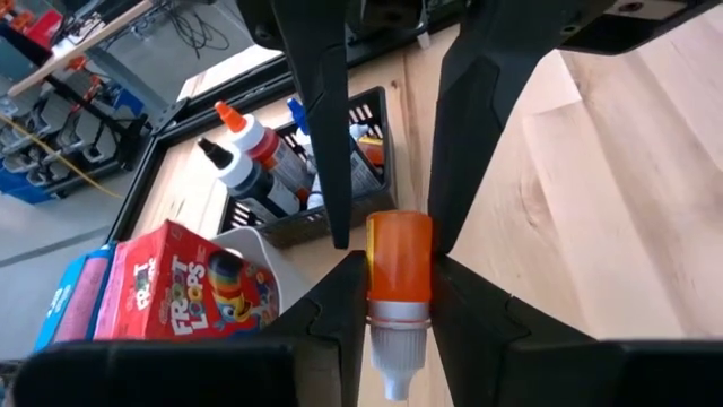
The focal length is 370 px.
How far back from the lens is the small orange bottle at (398, 259)? -> 98 mm
Let me check the distance from the small orange bottle at (398, 259) to pixel (583, 317). -> 164 mm
Is pixel (464, 148) farther from the camera than pixel (583, 317)? -> No
From where this photo was taken, how far away is pixel (224, 48)? -> 2649 mm
Q: distance between pixel (224, 48) and pixel (598, 217)? -> 2929 mm
If you measured straight from pixel (280, 301) to pixel (464, 148) with a ruler, what would you get? -> 173 mm
From where this photo was taken, how far away is pixel (626, 296)? -> 200 mm
